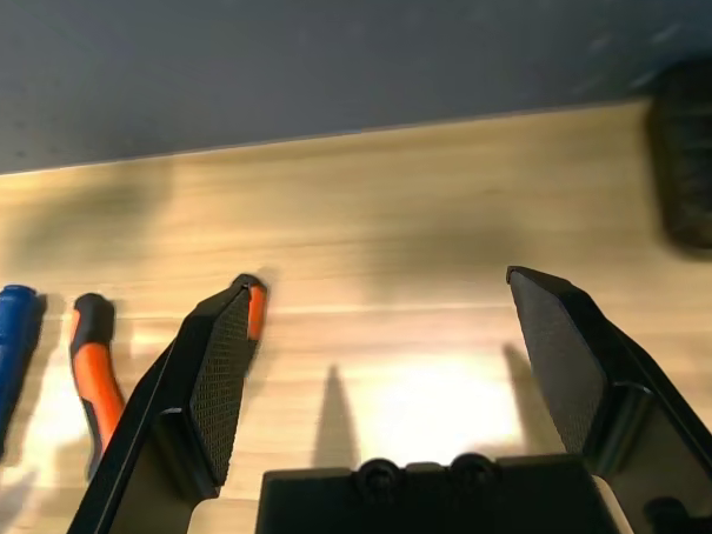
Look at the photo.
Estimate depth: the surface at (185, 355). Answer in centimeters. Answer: About 9.1 cm.
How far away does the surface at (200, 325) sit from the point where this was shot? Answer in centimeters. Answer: About 9.9 cm.
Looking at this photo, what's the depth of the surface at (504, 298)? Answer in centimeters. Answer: About 20.5 cm.
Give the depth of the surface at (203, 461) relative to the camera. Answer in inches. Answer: About 3.4 in.
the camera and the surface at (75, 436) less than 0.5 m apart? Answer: Yes.
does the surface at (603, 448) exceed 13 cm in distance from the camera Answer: No.
